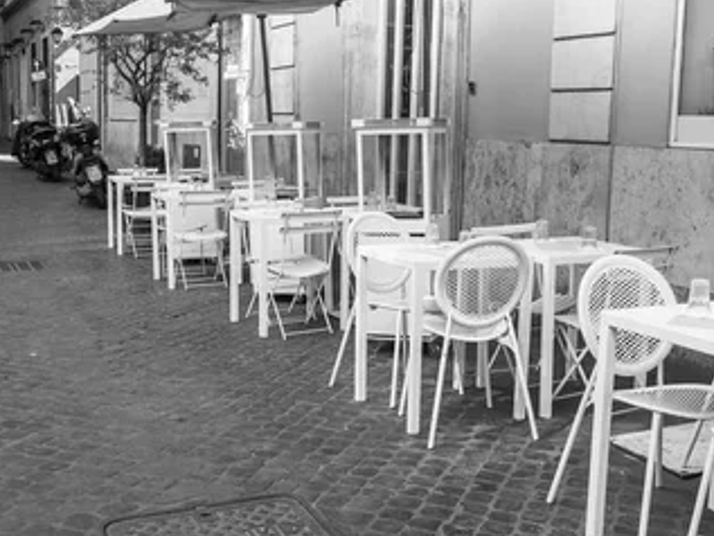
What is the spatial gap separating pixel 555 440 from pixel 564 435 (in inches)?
3.2

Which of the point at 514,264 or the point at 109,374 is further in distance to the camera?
the point at 109,374

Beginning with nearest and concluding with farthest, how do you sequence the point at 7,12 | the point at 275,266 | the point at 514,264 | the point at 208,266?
the point at 514,264, the point at 275,266, the point at 208,266, the point at 7,12

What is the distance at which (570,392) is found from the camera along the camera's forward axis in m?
5.45

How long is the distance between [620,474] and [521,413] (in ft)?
2.68

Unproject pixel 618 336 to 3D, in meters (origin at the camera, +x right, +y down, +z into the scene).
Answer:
(0.96, 0.25, 3.70)

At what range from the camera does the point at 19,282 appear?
8.64 m

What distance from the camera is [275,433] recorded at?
468 centimetres

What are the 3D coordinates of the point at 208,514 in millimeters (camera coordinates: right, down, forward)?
(-548, 909, 3764)

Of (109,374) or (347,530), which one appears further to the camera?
(109,374)

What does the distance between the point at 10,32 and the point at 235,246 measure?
1255 inches

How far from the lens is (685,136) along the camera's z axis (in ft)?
20.9

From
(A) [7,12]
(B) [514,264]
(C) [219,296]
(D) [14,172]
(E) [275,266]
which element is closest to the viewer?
(B) [514,264]

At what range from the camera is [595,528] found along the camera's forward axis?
11.6 feet

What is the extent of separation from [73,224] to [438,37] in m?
6.43

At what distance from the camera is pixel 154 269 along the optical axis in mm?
9166

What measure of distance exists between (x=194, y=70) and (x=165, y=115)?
394 cm

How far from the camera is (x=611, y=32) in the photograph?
6876 millimetres

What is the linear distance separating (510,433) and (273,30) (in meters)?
8.60

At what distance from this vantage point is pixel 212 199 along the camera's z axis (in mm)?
8620

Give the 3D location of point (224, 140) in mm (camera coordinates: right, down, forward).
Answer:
(-1789, -1717, 13598)

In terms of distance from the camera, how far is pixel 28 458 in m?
4.33

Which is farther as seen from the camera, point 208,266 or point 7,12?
point 7,12
